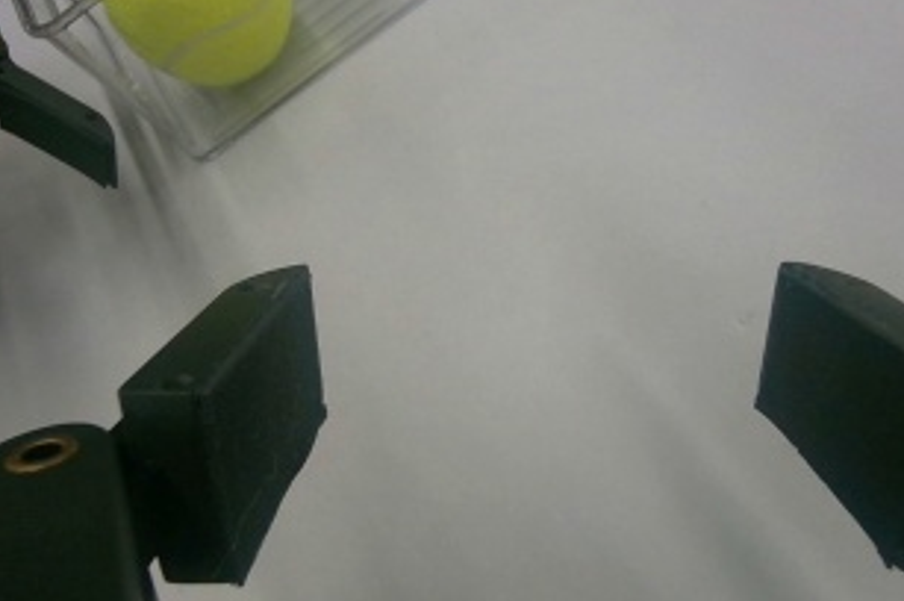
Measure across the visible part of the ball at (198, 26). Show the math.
Actual size ≈ 6.0 cm
Opposite edges: (113, 26), (290, 26)
Size in pixels = 290 − 113 = 177 px
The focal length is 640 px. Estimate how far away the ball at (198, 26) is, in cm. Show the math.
Distance = focal length × actual size / size in pixels = 640 × 6.0 / 177 = 21.7 cm
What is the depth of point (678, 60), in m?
0.210
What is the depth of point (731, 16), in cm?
21.1
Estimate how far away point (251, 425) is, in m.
0.079
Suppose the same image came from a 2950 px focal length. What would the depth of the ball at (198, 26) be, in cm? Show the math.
Distance = focal length × actual size / size in pixels = 2950 × 6.0 / 177 = 100.0 cm
